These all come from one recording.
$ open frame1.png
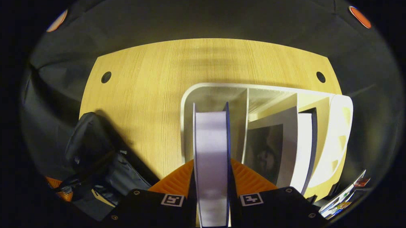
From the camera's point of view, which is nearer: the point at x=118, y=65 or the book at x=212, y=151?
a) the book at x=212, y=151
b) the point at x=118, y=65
a) the book at x=212, y=151
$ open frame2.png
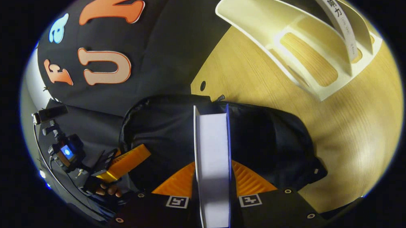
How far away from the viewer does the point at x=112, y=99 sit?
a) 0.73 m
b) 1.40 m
a) 0.73 m
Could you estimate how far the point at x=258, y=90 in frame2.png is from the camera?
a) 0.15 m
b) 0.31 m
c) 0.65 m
b) 0.31 m
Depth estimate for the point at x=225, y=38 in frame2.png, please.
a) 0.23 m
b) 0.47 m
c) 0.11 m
b) 0.47 m
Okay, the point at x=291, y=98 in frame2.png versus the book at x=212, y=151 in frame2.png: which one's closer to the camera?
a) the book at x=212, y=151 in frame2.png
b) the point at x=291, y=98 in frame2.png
a) the book at x=212, y=151 in frame2.png
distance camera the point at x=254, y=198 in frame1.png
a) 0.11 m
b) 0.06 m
b) 0.06 m
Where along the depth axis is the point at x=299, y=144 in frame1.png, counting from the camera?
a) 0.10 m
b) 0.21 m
a) 0.10 m
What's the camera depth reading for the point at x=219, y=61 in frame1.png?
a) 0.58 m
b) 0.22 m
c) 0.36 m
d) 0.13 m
c) 0.36 m
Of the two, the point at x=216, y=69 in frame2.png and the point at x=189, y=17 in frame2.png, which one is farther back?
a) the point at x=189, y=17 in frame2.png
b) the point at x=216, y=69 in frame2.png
b) the point at x=216, y=69 in frame2.png
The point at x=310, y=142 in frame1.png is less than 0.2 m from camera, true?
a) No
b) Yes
b) Yes
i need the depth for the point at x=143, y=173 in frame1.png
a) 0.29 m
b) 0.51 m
a) 0.29 m
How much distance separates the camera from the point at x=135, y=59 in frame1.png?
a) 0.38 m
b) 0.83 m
a) 0.38 m
